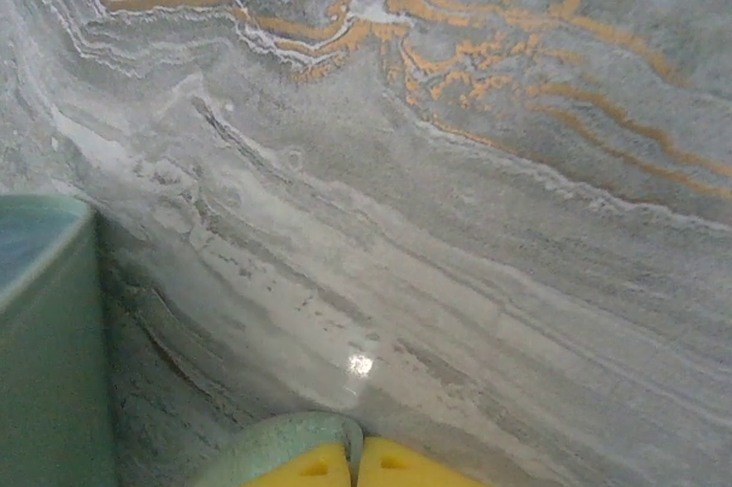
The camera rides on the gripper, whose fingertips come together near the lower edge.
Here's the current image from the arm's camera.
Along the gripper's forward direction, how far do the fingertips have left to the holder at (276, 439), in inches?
0.4 inches.
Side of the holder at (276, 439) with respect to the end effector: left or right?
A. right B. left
B
